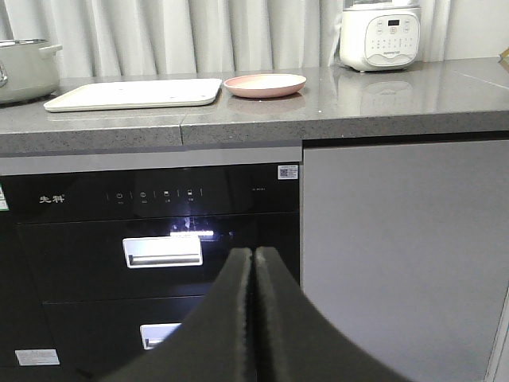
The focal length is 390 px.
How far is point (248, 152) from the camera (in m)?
0.767
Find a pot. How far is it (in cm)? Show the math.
Position in the image: (29, 73)
Edge pixels: (31, 40), (31, 98)
Span in pixels = 98 − 40 = 58 px
Actual span ≈ 13.6 cm
Depth = focal length × actual span / span in pixels = 390 × 13.6 / 58 = 91.4 cm
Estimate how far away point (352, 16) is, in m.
1.107
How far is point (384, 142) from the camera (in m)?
0.759
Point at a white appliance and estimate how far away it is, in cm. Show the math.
Position in the image: (380, 29)
Edge pixels: (340, 35), (419, 35)
Span in pixels = 419 − 340 = 79 px
Actual span ≈ 22.1 cm
Depth = focal length × actual span / span in pixels = 390 × 22.1 / 79 = 109.1 cm
